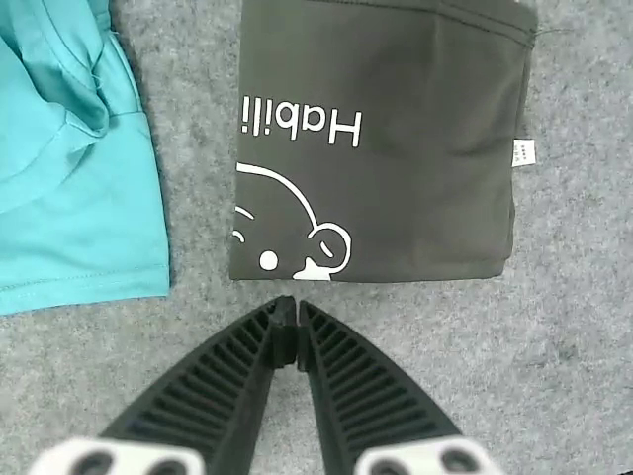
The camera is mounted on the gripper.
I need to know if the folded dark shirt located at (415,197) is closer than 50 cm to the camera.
yes
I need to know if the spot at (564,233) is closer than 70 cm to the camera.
yes
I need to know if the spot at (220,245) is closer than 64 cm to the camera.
yes
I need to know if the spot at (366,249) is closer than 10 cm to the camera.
no
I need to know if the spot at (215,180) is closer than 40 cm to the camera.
yes
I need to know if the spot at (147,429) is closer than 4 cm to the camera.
no
